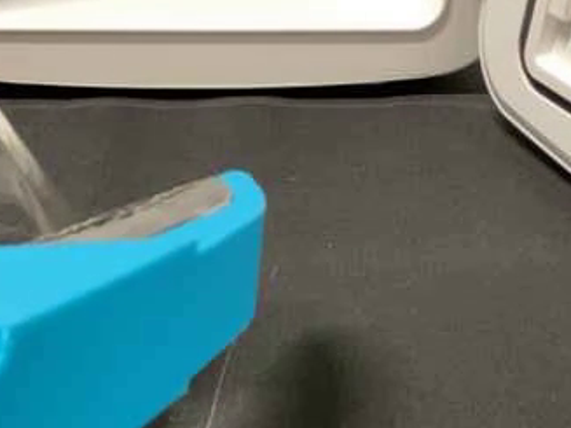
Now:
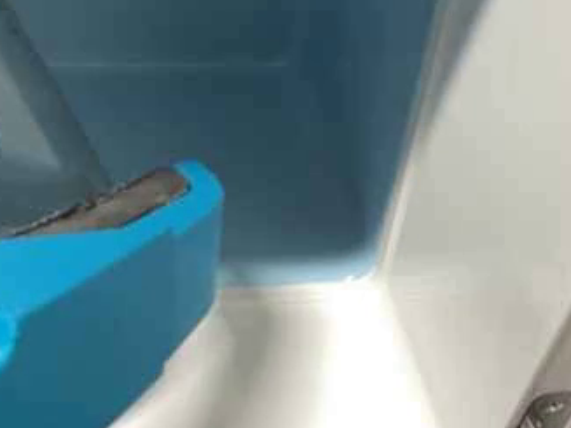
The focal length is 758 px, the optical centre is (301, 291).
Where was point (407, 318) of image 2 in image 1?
out of view
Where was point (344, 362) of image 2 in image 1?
out of view
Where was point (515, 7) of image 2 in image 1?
out of view
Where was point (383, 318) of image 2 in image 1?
out of view
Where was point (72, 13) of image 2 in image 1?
out of view
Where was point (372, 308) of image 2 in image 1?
out of view
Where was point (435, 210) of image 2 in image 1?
out of view
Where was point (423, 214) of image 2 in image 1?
out of view
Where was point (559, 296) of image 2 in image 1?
out of view
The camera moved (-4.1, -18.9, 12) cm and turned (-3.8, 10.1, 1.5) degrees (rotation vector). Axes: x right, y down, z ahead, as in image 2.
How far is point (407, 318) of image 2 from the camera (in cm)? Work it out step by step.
Same point in image 1: out of view, so can't triangulate
Depth ≈ 22.1 cm
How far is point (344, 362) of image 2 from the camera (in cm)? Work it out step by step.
Same point in image 1: out of view, so can't triangulate
Depth ≈ 22.4 cm
